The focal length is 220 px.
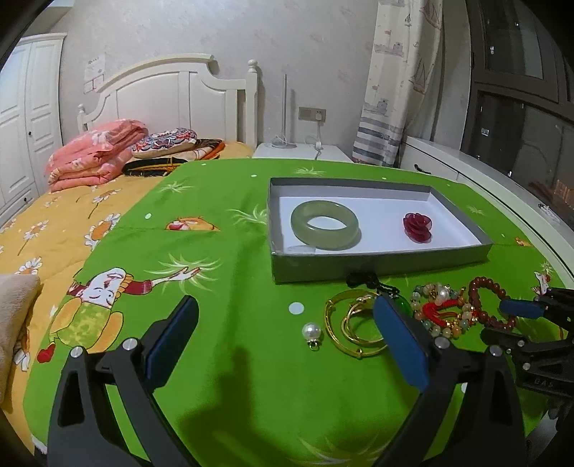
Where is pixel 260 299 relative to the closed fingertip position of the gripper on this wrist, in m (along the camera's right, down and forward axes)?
(-0.021, 0.017, 0.046)

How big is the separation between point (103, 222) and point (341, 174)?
725 mm

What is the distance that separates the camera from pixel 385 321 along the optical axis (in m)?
0.10

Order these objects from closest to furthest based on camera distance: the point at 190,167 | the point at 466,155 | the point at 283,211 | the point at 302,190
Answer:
the point at 283,211 < the point at 302,190 < the point at 190,167 < the point at 466,155

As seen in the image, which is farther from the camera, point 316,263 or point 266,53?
point 266,53

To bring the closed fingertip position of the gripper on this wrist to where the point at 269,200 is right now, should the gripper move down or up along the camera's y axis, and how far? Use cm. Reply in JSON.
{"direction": "up", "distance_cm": 7.6}

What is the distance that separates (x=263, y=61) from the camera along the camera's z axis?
105.0 cm

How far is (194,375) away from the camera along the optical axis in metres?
0.12

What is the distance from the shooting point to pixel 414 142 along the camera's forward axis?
78.5cm

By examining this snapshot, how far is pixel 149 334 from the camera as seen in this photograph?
2.84 inches

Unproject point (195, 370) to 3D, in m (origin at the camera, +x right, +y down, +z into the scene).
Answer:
(-0.062, 0.091, 0.121)

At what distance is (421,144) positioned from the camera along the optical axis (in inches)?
28.91

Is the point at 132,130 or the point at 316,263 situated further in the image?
the point at 132,130

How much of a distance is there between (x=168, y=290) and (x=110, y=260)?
106 millimetres

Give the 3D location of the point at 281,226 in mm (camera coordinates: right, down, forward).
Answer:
(-6, -12, 260)

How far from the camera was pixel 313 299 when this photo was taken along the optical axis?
17.9 centimetres

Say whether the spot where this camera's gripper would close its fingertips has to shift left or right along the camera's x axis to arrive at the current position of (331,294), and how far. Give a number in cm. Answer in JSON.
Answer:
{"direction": "right", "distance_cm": 3.9}

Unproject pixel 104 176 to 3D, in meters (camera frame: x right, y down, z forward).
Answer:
(-0.992, -0.325, 0.869)

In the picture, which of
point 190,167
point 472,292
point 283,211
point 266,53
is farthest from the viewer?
point 266,53

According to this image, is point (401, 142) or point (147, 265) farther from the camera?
point (401, 142)

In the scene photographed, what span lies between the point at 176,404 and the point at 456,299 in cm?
25.1

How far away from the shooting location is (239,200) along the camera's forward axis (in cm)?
31.5

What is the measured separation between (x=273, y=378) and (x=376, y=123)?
1209 millimetres

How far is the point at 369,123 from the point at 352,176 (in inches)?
32.86

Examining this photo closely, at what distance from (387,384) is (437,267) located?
14.9 cm

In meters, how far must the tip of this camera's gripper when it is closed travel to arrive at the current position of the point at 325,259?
0.06

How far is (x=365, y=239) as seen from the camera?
0.809 ft
